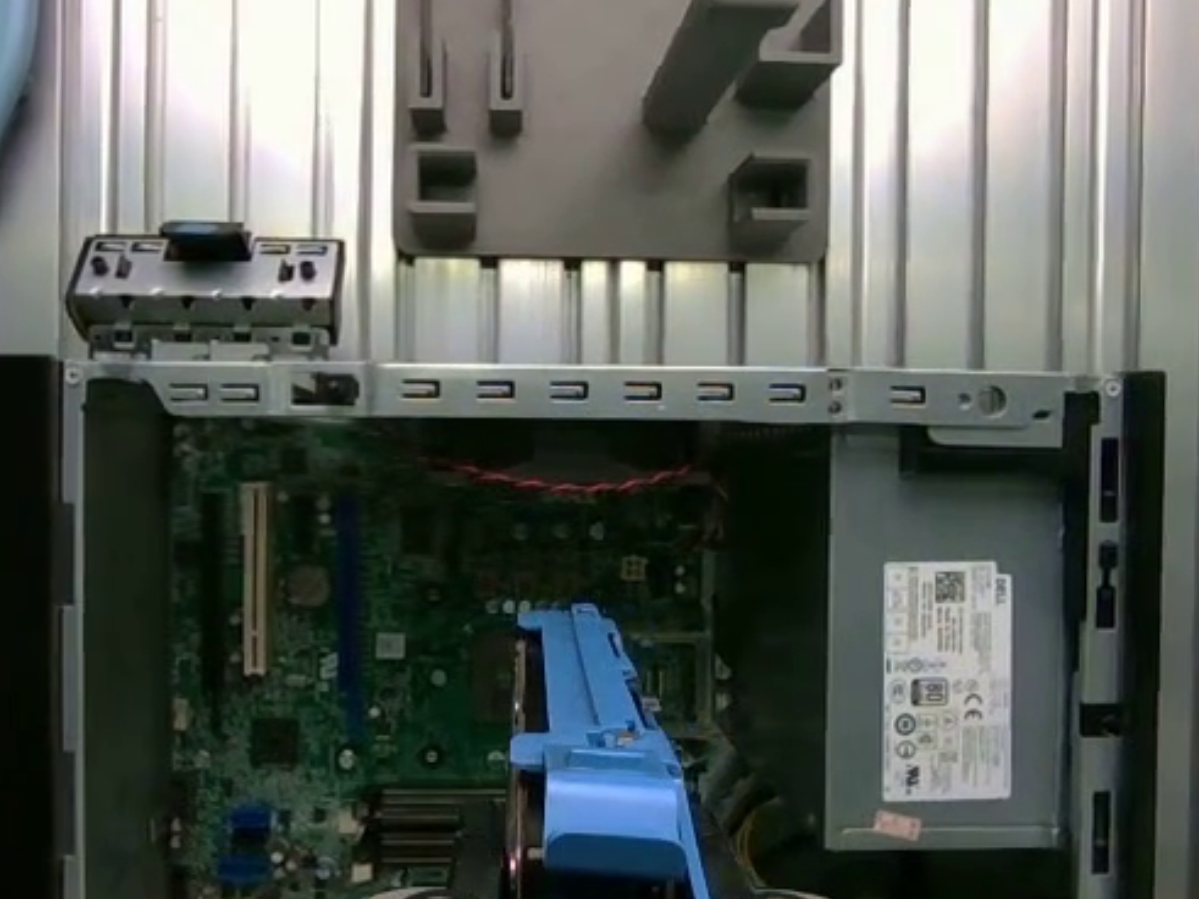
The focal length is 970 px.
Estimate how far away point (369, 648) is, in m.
0.443
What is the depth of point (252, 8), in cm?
45.5
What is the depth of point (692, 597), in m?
0.447
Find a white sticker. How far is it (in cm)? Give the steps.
Position in the image: (953, 653)
Endpoints: (947, 563), (947, 800)
Size in pixels = 800 − 563 = 237 px
True size ≈ 7.7 cm
Depth = focal length × true size / size in pixels = 970 × 7.7 / 237 = 31.5 cm
